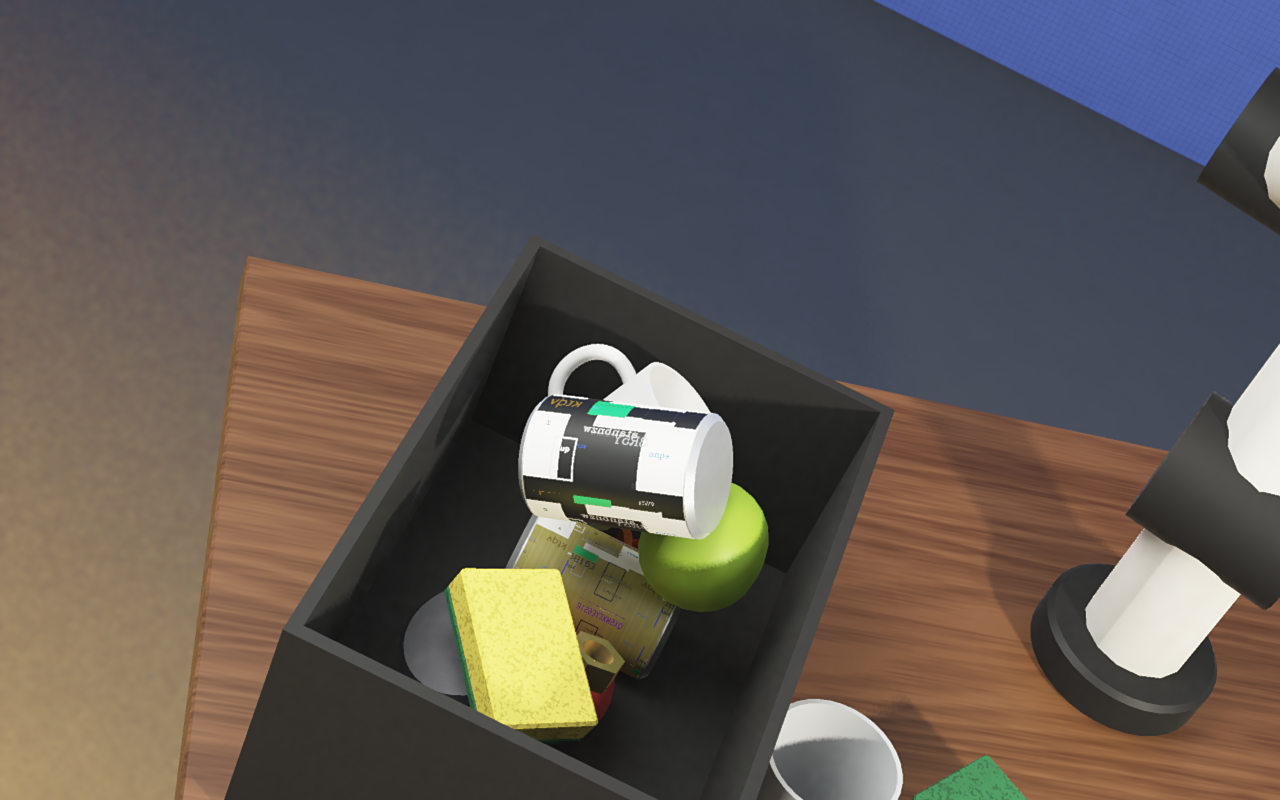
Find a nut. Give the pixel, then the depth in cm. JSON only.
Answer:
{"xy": [599, 661], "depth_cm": 128.1}

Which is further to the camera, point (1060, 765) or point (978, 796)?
point (1060, 765)

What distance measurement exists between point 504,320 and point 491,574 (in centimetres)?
21.4

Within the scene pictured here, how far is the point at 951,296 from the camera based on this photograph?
10.382 ft

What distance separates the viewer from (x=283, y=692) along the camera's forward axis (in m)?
1.132

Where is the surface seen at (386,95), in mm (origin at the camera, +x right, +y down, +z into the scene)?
(-362, -434, 3057)

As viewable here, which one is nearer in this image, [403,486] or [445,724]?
[445,724]

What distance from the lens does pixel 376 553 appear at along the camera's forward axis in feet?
4.248

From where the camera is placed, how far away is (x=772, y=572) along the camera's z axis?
1.483 m

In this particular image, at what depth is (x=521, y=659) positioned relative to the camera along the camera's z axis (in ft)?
3.971

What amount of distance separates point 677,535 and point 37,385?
1427 millimetres

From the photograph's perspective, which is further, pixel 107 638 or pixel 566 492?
pixel 107 638

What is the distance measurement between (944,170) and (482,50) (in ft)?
2.483

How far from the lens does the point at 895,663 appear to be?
1.465 metres

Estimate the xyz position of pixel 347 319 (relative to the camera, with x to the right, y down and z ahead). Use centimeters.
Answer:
(-20.8, -5.7, 152.3)

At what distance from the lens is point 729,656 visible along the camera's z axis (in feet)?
4.646

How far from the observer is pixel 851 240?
318.0cm

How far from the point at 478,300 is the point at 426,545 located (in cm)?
144.3
